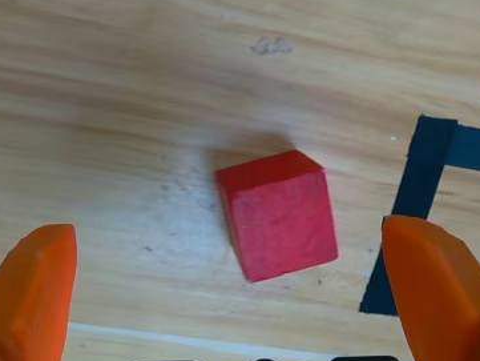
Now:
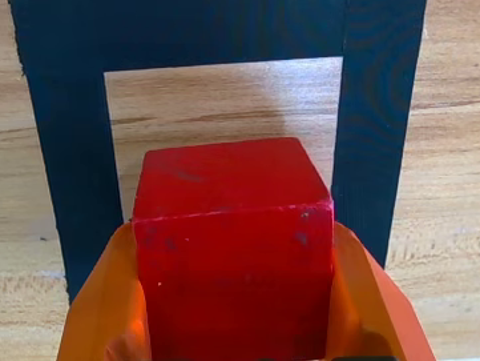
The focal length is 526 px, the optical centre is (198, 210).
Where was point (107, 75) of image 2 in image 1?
[445, 166]
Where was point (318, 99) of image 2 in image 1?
out of view
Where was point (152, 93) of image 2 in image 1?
[462, 182]
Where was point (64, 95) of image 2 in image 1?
[420, 172]
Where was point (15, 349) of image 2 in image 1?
[314, 322]
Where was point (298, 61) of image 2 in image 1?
out of view
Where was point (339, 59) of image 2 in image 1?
out of view
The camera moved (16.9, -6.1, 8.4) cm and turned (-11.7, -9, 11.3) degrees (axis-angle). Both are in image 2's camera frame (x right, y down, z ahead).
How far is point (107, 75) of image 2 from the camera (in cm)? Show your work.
Match in image 1: (445, 166)
Lens distortion: small
Corrected for the turn = (445, 166) rotated by (11.7, 9, -11.3) degrees = (544, -20)
Shift in x = 544 - 107 = 437 px
Pixels from centre = 544 - 198 = 346 px
Depth = (focal length * move right - pixels from centre * move ahead) / shift = (526 * 16.9 - 346 * 8.4) / 437 = (8889.4 - 2906.4) / 437 = 5983 / 437 = 13.7 cm
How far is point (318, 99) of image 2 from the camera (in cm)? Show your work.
Match in image 1: out of view, so can't triangulate
Depth ~ 14.1 cm
